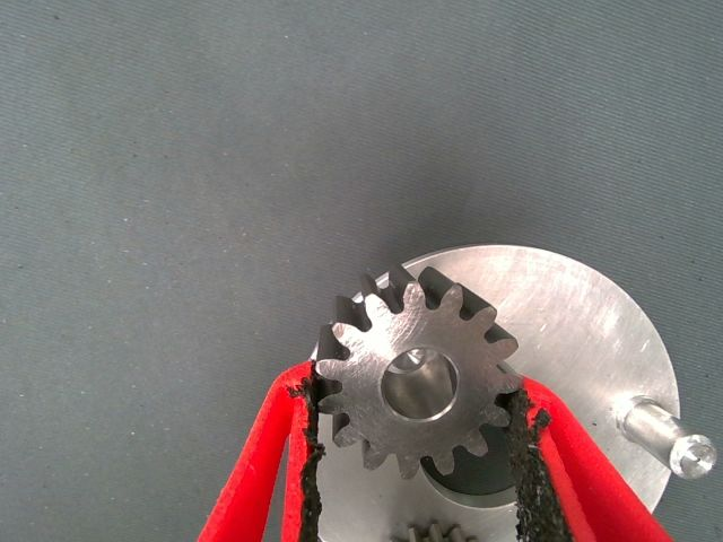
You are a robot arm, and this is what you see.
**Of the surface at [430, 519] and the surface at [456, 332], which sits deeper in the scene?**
the surface at [430, 519]

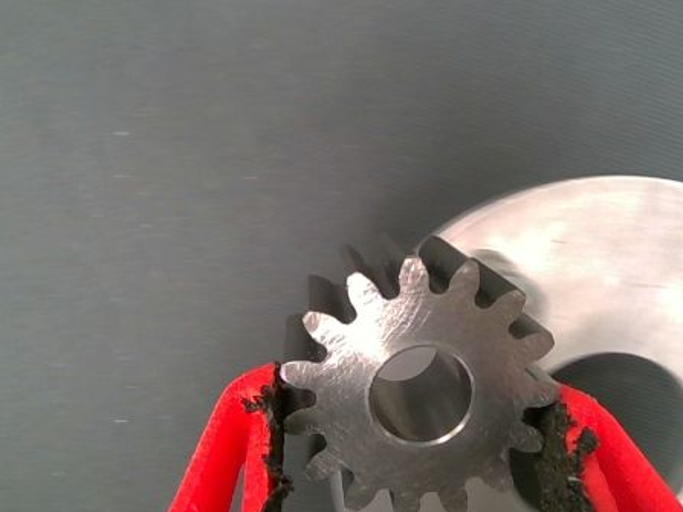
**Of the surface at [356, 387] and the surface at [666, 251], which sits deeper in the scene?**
the surface at [666, 251]

